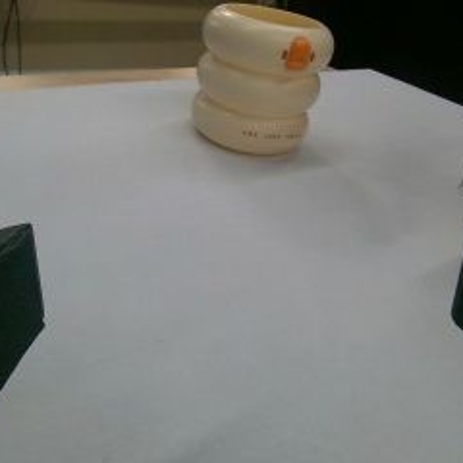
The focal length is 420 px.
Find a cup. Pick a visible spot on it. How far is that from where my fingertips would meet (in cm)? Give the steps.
Where the fingertips would meet: pixel (240, 239), depth ~ 11.2 cm
Cup: pixel (269, 45), depth ~ 29.2 cm
Ahead = object depth - fingertip depth = 29.2 - 11.2 = 18.0 cm
Right of the fingertips ~ 3.6 cm
Down from the fingertips ~ -13.2 cm
Straight-line distance = sqrt(ahead**2 + right**2 + down**2) = sqrt(18.0**2 + 3.6**2 + (-13.2)**2) = 22.6 cm
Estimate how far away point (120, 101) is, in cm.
40.3
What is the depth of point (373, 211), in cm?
30.6
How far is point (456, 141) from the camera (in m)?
0.45
